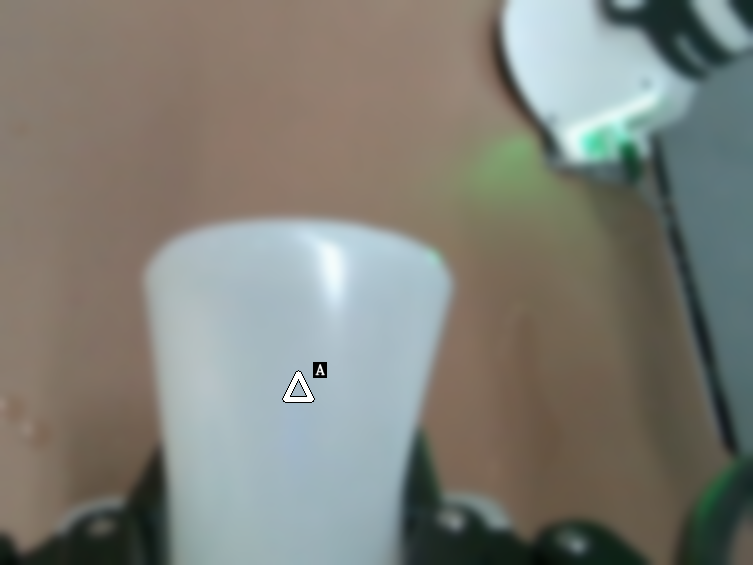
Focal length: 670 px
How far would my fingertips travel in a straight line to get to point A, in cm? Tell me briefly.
Distance from the fingertips to point A: 5.0 centimeters.

